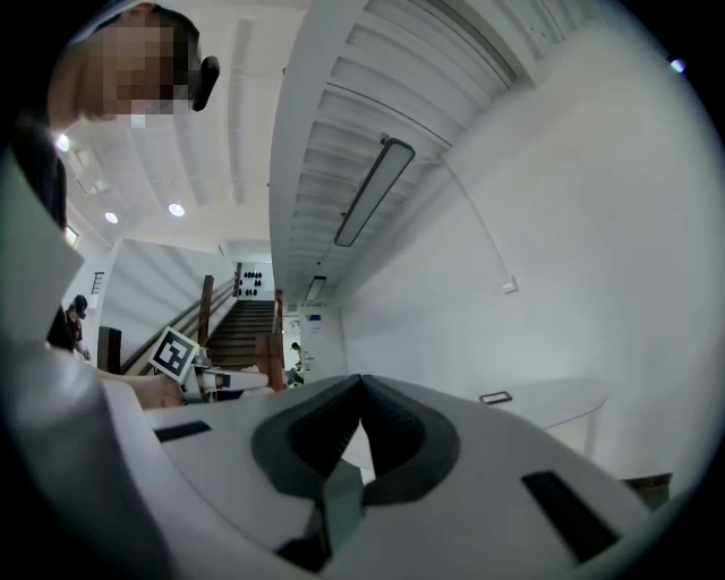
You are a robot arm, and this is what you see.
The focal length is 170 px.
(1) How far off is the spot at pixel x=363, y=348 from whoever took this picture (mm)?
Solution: 2676 mm.
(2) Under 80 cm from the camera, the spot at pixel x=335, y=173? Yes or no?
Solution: No.
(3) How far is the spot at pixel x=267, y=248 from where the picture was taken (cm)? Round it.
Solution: 585 cm.
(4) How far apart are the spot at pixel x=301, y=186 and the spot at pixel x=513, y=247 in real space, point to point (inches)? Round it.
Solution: 72 in.
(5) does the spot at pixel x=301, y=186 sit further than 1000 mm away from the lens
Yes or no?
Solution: Yes.
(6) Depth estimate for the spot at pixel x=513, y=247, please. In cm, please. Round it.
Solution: 85 cm.
